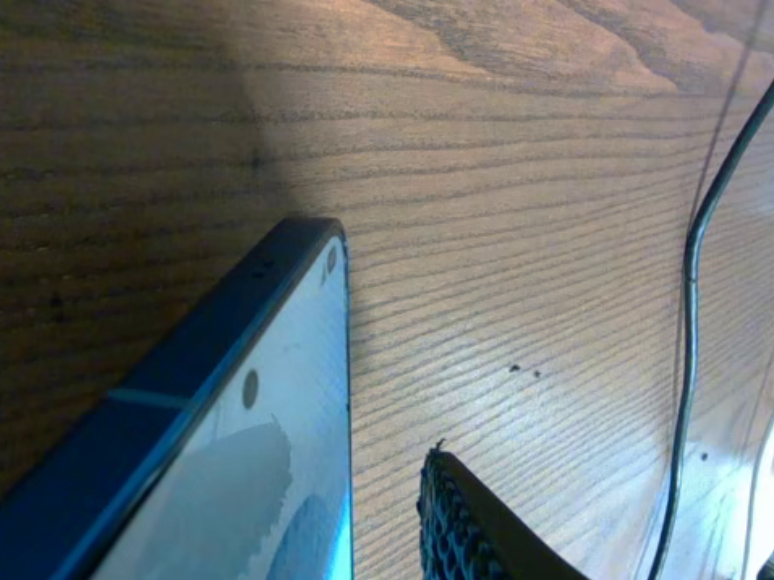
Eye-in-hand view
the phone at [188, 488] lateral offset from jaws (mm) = 11 to the left
